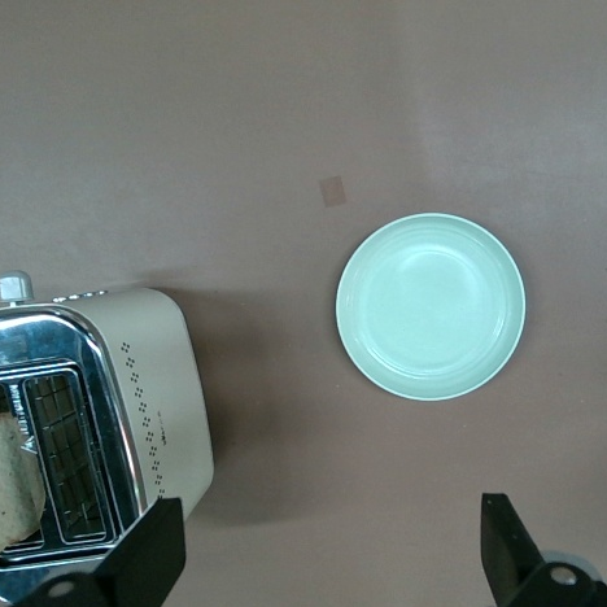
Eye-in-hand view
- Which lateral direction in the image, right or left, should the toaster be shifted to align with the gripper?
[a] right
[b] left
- [a]
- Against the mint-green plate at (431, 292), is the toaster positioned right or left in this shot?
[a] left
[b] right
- [a]
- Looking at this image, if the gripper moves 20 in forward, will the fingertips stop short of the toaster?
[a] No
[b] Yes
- [a]
